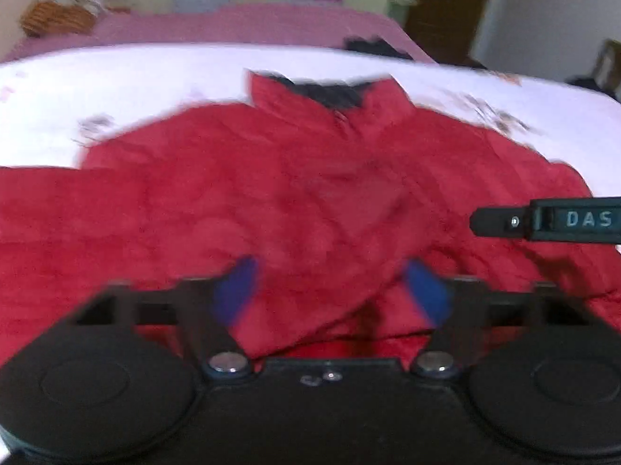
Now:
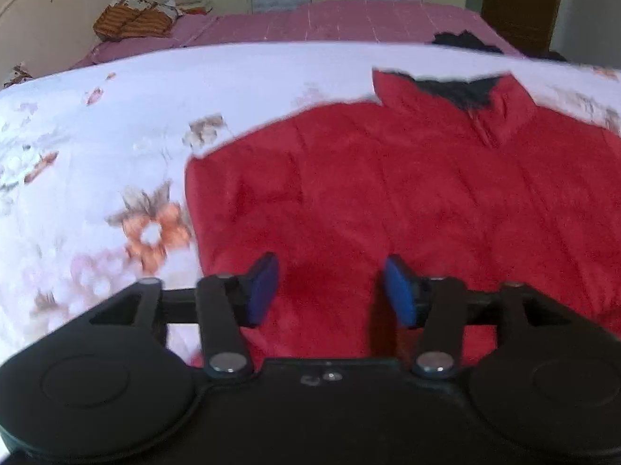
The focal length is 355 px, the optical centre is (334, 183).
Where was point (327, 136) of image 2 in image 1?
[192, 134]
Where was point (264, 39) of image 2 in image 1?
[180, 40]
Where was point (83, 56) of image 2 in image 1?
[7, 51]
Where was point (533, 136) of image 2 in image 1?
[403, 136]
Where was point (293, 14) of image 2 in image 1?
[211, 16]
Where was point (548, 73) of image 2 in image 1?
[442, 77]
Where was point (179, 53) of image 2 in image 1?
[84, 53]
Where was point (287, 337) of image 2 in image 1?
hidden
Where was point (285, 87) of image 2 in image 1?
[171, 88]
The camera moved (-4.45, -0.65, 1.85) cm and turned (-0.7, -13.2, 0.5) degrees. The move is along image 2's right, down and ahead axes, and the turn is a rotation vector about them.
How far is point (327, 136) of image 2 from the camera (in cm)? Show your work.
Match in image 1: (192, 134)
Lens distortion: too large to triangulate
Estimated depth ~ 25.9 cm
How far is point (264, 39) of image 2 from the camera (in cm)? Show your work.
Match in image 1: (180, 40)
Lens distortion: too large to triangulate
Estimated depth ~ 129.4 cm
